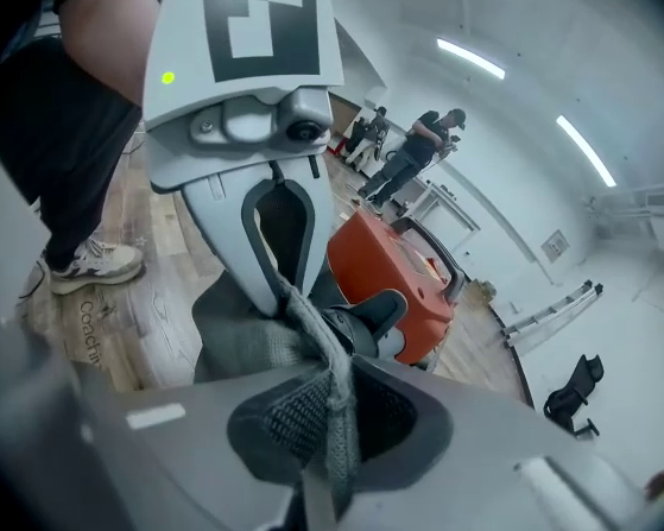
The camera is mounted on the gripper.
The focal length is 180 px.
> How far from the camera would you say the spot at (x=332, y=322) is? No need to be exact.
Its depth is about 0.13 m.
> What is the true 3D distance from the spot at (x=327, y=122) to the spot at (x=182, y=299)? No need to be exact.
About 0.53 m, straight-line.
> What distance separates the spot at (x=349, y=259) from the camera? No need to be exact.
That's 0.19 m.
> nearer the camera? the spot at (x=327, y=122) or the spot at (x=489, y=298)
It looks like the spot at (x=327, y=122) is nearer.
> depth check: the spot at (x=487, y=231) beyond the spot at (x=373, y=345)?
Yep
> Next, the distance between the spot at (x=349, y=259) and the spot at (x=332, y=322). No need to be exact.
The distance is about 0.08 m.
